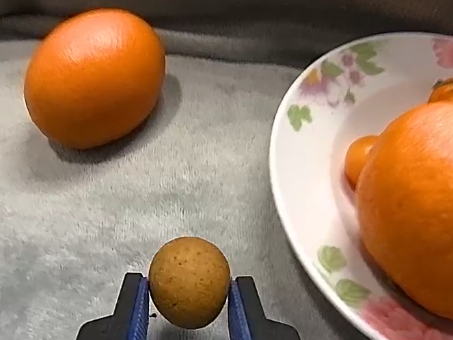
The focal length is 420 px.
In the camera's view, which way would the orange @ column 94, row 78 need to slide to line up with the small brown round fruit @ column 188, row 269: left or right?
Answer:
Right.
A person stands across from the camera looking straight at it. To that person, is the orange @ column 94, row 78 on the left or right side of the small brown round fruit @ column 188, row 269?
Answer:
Right.
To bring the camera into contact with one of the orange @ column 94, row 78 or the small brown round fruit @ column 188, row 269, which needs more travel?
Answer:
The orange.
